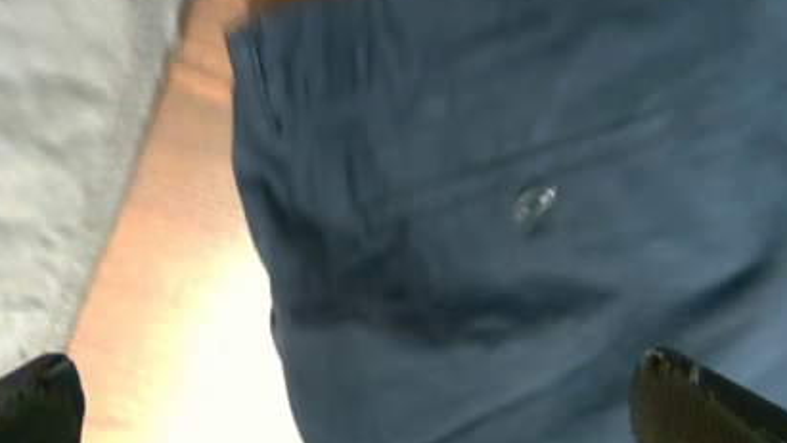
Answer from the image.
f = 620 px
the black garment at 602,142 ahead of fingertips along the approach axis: 18.0 centimetres
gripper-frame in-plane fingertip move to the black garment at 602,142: right by 10.9 centimetres, then down by 4.0 centimetres
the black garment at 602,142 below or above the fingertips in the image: above
